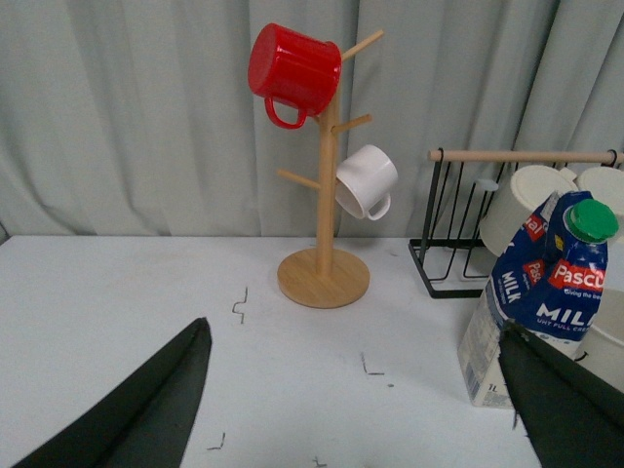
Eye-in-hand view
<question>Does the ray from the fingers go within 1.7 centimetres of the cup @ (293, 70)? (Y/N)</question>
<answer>N</answer>
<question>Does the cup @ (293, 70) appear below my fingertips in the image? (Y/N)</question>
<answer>N</answer>
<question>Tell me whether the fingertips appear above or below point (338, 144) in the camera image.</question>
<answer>below</answer>
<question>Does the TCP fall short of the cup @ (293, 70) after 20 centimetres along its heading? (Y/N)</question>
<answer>Y</answer>
